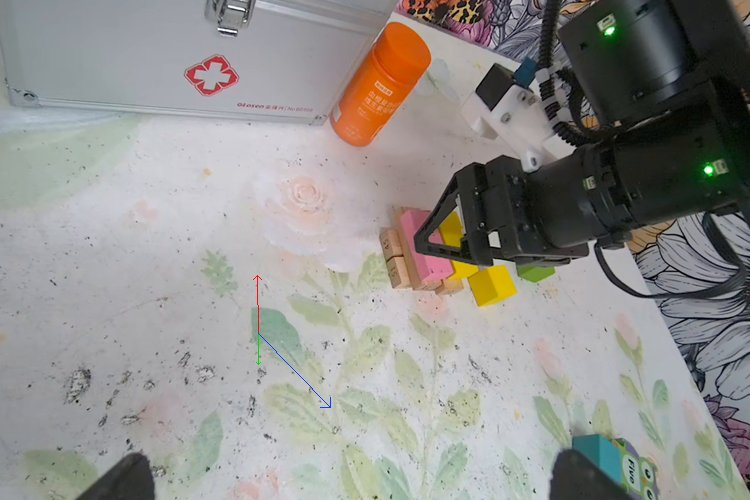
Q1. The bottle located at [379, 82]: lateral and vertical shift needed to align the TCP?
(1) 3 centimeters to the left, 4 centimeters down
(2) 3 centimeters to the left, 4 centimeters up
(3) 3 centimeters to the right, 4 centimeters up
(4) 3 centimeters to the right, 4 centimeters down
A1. 3

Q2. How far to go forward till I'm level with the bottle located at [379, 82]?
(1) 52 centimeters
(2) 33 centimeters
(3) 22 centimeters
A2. 2

